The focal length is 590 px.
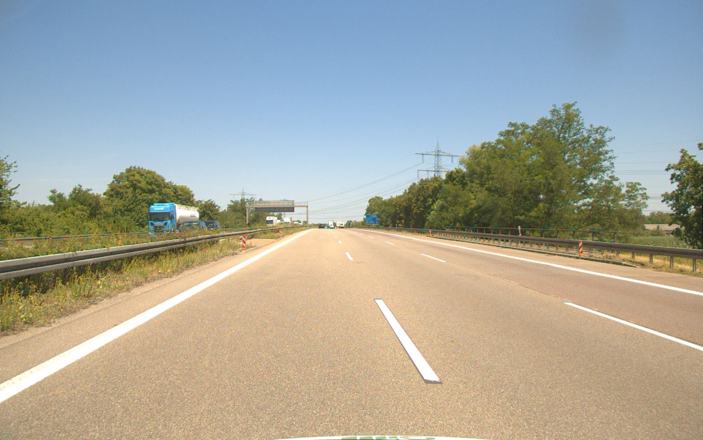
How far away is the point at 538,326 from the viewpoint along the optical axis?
8825 mm

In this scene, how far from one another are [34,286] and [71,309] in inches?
54.3

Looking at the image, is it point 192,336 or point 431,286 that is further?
point 431,286

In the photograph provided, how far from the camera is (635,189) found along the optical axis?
5762 cm

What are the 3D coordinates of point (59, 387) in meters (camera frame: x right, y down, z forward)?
(-2.77, 1.51, 5.50)

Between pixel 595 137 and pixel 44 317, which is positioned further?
pixel 595 137

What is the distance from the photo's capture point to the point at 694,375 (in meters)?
6.08

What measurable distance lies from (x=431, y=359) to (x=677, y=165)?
31544mm

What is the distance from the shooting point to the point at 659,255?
25.3 m

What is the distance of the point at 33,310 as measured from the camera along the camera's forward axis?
9.15m

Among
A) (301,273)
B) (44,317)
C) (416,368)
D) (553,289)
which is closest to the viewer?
(416,368)

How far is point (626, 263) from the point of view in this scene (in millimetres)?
22790

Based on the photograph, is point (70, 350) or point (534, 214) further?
point (534, 214)

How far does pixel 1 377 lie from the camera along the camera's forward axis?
18.9 feet

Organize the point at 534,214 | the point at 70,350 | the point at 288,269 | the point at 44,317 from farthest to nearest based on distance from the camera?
the point at 534,214 → the point at 288,269 → the point at 44,317 → the point at 70,350

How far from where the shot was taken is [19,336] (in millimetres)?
7995

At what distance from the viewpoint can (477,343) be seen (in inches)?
296

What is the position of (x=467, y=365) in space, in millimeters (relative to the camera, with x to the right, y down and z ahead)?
(1200, 1545, 6442)

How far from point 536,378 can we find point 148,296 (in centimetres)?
847

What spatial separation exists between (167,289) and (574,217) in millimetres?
52481

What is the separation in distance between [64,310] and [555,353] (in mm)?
7784

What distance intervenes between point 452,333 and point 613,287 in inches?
309

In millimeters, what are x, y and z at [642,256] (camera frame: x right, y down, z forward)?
(11674, 1580, 24189)
